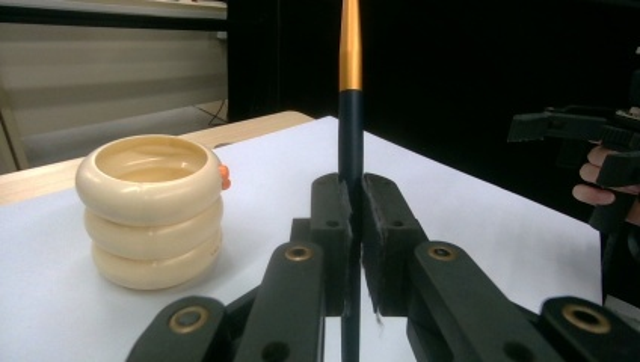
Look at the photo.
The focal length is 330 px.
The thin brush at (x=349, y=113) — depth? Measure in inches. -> It's 3.5 inches away.
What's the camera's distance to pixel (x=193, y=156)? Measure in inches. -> Roughly 11.1 inches from the viewpoint.
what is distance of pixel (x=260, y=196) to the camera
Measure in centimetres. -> About 40.1 centimetres.
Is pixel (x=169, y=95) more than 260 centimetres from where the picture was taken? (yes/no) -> No.
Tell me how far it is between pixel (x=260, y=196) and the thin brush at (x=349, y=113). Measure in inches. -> roughly 12.8 inches
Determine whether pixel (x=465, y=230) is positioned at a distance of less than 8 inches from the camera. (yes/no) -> No.
